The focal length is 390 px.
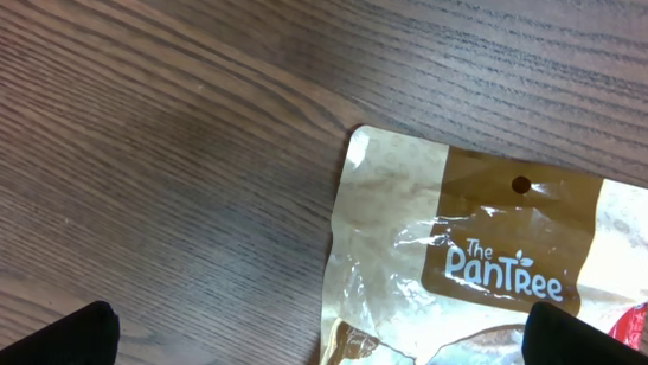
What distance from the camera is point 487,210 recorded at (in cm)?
16.8

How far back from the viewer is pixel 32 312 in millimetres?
216

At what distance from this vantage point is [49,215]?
7.87 inches

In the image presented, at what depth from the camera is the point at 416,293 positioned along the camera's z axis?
0.170 m

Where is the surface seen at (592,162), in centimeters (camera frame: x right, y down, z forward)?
(12.4, -0.9, 17.9)

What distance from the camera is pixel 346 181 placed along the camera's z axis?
0.573ft

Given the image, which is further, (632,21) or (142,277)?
(142,277)

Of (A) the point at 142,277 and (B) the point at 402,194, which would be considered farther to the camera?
(A) the point at 142,277

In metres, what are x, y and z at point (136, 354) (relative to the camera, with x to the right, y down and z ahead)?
(-0.110, 0.101, 0.219)

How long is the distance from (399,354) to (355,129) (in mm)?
116

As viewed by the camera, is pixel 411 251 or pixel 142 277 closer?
pixel 411 251

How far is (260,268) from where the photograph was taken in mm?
201

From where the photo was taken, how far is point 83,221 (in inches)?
7.86

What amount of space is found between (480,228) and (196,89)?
143mm

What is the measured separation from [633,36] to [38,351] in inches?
8.99

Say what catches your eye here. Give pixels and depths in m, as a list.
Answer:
- Pantree pouch [492,271]: 0.166 m

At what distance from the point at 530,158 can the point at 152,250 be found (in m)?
0.194

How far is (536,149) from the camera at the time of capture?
179mm
